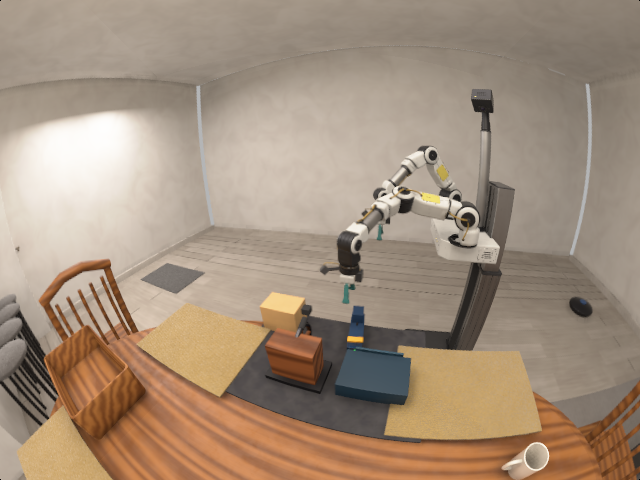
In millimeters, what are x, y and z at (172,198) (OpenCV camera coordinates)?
(-2558, -720, 3593)

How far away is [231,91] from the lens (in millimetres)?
3551

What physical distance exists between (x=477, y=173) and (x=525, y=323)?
85.36 inches

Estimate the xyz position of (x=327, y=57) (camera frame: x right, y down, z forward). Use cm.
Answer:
(11.3, -274.0, 289.1)

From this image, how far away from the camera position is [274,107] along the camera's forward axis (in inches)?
135.99

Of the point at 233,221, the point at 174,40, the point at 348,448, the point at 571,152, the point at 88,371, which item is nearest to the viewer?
the point at 348,448

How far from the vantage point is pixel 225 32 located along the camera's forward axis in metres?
1.88

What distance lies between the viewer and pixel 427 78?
2.59 metres

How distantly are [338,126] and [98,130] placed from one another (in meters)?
3.52

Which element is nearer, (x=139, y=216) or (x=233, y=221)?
(x=139, y=216)

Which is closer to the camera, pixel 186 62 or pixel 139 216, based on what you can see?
pixel 186 62

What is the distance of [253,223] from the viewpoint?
442.1 cm

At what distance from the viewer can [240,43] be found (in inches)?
89.03

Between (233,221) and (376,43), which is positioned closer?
(376,43)

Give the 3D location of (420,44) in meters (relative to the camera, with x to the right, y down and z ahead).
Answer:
(1.380, -2.684, 2.329)

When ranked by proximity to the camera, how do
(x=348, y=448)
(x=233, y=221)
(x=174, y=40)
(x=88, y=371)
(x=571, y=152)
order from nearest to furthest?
(x=348, y=448) < (x=88, y=371) < (x=174, y=40) < (x=571, y=152) < (x=233, y=221)

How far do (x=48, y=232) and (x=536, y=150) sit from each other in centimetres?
664.7

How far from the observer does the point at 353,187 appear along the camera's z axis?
356.5 centimetres

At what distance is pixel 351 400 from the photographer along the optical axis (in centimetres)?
56.8

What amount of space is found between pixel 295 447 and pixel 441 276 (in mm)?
2606

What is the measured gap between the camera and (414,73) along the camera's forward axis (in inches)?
103.11

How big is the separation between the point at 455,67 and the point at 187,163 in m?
4.66

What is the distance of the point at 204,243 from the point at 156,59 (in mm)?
3096
